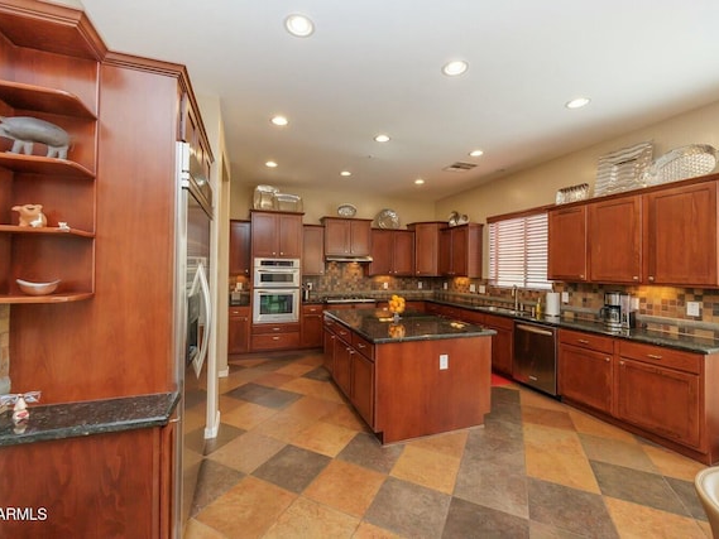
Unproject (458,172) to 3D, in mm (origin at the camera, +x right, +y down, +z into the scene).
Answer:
(1538, -1518, 4988)

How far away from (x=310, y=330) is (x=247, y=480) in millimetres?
3324

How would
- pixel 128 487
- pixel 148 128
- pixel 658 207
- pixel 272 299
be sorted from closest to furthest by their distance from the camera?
1. pixel 128 487
2. pixel 148 128
3. pixel 658 207
4. pixel 272 299

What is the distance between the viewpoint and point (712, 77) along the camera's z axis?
2.42 metres

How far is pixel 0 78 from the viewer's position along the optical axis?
50.2 inches

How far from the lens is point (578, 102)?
9.24 ft

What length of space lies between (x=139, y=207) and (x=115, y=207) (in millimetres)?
96

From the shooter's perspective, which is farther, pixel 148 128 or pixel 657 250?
pixel 657 250

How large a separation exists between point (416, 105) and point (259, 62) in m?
1.38

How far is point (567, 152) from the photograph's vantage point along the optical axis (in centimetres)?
401

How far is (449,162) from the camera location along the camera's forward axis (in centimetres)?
451

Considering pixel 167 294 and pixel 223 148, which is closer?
pixel 167 294

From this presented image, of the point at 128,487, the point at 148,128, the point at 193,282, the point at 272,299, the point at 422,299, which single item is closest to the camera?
the point at 128,487

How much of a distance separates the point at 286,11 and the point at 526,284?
14.5 feet

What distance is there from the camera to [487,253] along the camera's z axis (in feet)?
18.2

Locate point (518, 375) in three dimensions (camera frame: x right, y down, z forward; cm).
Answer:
(200, 134, 402)

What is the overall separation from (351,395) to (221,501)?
4.77 ft

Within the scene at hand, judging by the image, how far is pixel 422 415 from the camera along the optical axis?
9.04 ft

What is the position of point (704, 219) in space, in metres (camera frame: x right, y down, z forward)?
(2.80, -0.41, 2.59)

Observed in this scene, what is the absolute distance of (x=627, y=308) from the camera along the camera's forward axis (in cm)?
336

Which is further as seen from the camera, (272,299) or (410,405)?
(272,299)

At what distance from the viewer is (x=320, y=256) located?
5873 millimetres

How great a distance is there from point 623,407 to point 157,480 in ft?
11.8
